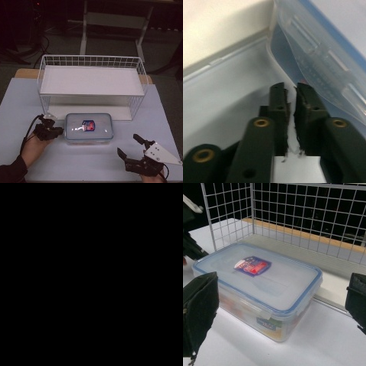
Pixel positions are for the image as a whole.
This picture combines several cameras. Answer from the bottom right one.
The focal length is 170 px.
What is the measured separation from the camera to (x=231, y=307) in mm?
252

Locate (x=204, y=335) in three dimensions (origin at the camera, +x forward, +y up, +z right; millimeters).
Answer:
(75, -28, -33)

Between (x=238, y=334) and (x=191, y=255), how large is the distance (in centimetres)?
16.9

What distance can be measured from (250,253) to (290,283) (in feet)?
0.36

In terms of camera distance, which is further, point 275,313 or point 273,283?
point 273,283

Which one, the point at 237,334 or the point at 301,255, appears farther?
the point at 301,255

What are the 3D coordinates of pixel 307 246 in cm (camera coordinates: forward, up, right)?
(47.3, 8.1, 9.3)

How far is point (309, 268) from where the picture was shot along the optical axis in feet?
0.88

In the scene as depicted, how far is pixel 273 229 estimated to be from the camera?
58.3cm

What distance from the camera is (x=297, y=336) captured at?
0.24 meters

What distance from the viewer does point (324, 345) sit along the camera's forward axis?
0.23m

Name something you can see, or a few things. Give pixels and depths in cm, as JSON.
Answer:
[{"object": "box", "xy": [258, 289], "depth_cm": 22.3}]

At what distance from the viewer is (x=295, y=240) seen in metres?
0.51

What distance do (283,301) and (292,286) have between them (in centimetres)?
3.0

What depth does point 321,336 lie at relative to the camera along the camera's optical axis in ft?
0.81

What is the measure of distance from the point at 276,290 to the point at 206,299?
0.15m

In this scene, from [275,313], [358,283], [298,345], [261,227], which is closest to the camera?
[358,283]

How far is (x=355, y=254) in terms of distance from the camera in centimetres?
44.6
